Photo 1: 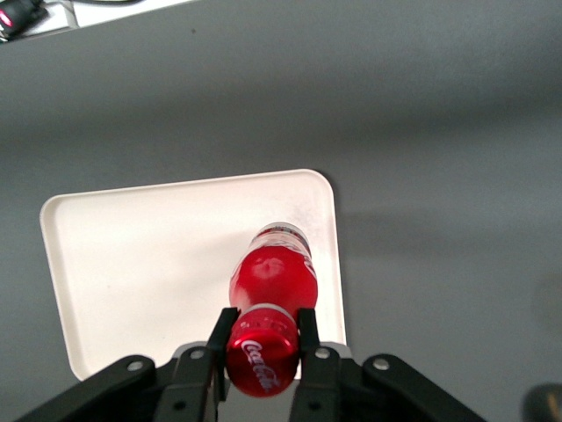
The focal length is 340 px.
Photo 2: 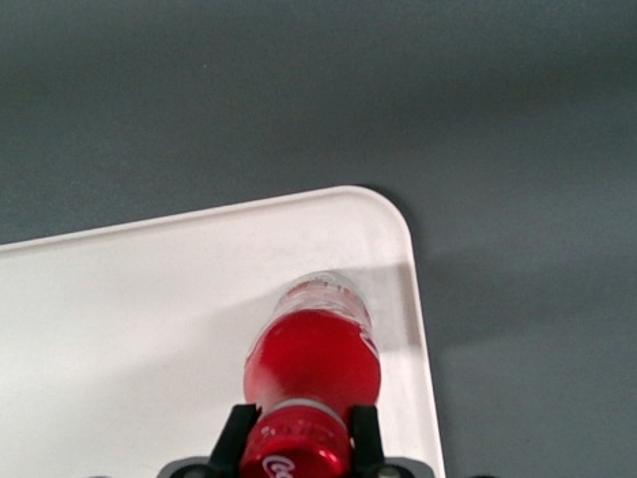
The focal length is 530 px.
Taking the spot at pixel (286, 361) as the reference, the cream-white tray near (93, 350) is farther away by 14.5 cm.
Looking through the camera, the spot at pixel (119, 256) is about 29.9 cm away.
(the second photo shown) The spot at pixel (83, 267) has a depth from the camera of 30.1 cm.
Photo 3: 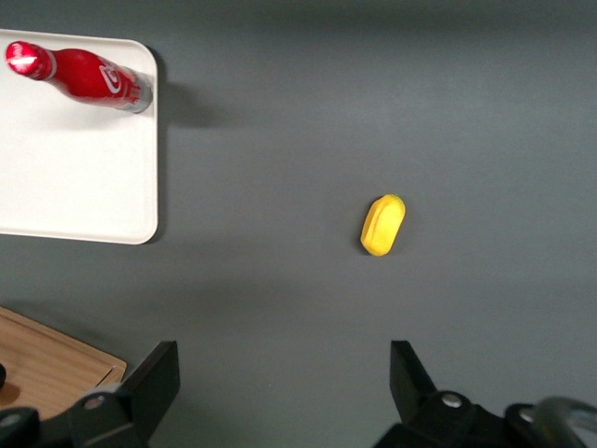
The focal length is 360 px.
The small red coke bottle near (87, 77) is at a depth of 34.8 cm.
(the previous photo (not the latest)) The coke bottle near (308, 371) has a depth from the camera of 15.7 cm.
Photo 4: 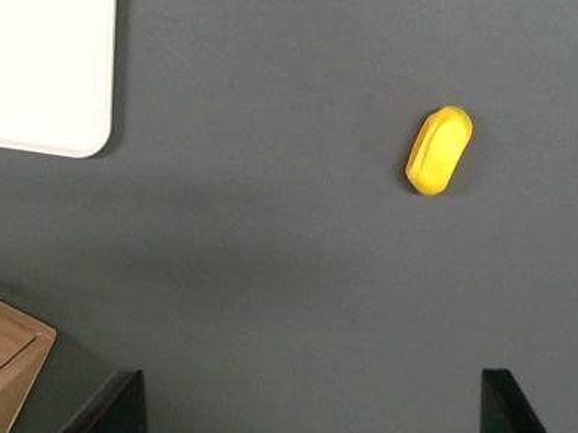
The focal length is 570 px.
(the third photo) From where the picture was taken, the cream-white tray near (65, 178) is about 48.7 cm away.
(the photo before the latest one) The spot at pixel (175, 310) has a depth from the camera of 52.6 cm.
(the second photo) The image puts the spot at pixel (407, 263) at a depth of 29.0 cm.
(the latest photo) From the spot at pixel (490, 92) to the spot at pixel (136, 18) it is 33.0 cm.
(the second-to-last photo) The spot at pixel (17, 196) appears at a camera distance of 49.2 cm.
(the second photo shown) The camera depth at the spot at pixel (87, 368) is 31.0 cm.
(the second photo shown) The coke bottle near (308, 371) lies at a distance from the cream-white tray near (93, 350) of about 20.1 cm.
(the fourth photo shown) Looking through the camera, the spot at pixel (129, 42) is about 52.9 cm away.
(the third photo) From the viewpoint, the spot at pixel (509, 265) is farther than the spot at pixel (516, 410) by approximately 42.1 cm.
